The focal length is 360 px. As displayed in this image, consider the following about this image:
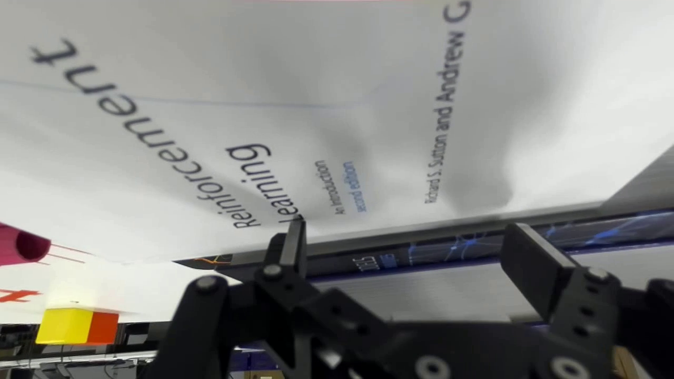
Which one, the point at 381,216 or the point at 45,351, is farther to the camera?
the point at 45,351

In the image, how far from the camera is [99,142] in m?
0.097

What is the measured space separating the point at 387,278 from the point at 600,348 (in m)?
0.132

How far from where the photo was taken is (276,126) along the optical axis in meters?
0.095

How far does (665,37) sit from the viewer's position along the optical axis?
0.249ft

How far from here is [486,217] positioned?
16.3 cm

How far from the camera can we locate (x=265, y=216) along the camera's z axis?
0.148 meters

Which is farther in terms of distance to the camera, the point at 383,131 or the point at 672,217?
the point at 672,217

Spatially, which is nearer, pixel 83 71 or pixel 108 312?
pixel 83 71

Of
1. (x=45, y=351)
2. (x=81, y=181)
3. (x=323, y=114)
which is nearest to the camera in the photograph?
(x=323, y=114)

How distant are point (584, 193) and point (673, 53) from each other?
78mm

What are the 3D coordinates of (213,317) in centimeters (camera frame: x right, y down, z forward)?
(-3.0, 3.3, 9.3)

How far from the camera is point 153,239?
0.163 metres

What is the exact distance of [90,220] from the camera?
140mm

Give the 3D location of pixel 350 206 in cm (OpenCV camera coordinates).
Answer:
(0.8, 0.7, 14.3)

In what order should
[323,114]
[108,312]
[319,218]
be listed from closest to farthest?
[323,114] → [319,218] → [108,312]

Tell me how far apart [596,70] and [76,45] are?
111mm

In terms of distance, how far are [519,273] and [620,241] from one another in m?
0.075

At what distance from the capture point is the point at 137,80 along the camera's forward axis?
0.077m

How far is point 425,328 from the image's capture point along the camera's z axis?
83mm

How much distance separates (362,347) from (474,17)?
0.070 m

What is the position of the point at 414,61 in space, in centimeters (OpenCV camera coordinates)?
(1.8, -2.7, 7.8)
